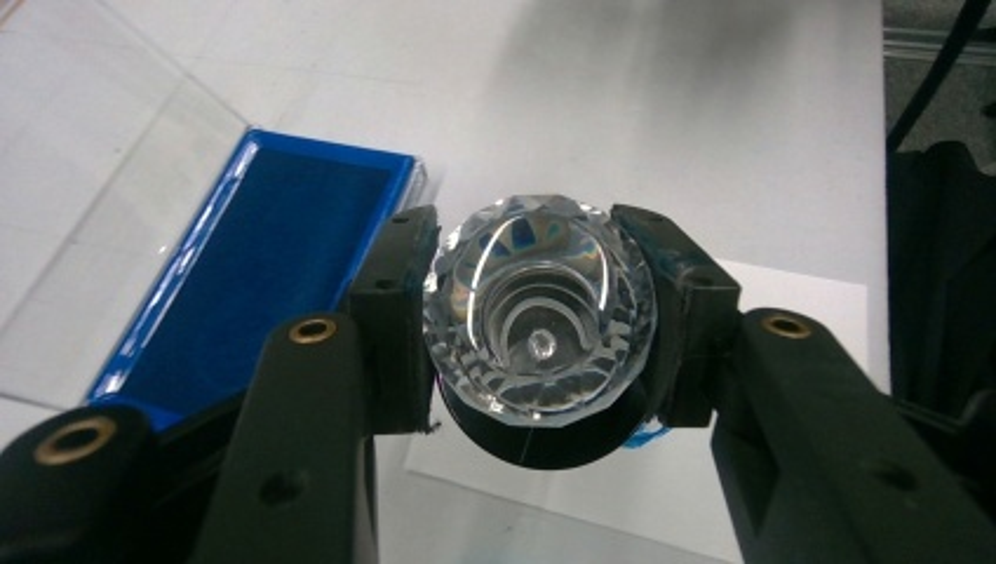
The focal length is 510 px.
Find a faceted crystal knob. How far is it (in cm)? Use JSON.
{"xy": [541, 311], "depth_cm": 9.3}
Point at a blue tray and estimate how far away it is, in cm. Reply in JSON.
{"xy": [306, 193], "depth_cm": 21.6}
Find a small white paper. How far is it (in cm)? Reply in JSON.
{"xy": [644, 492], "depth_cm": 16.8}
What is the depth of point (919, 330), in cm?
21.9
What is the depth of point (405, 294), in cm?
8.0
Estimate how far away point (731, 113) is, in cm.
22.7
